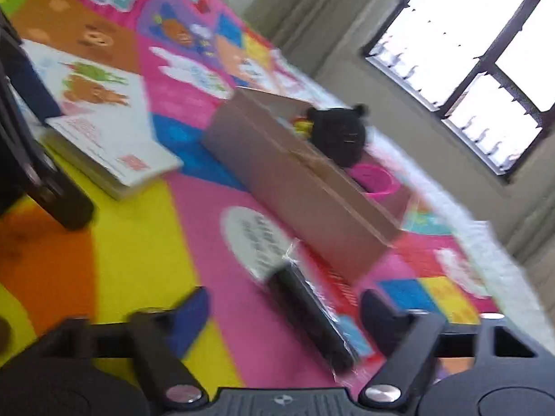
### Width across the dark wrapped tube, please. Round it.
0.02 m

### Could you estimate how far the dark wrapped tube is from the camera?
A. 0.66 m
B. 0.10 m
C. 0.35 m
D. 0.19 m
D.

